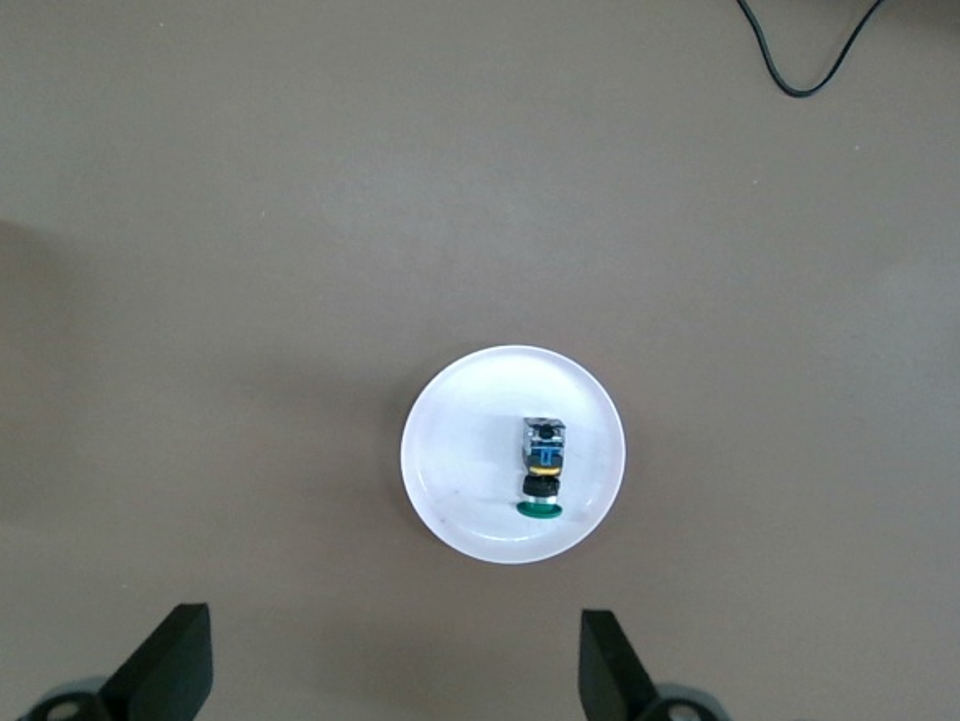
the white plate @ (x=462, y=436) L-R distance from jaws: right by 3.1 centimeters
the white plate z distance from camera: 53.5 centimeters
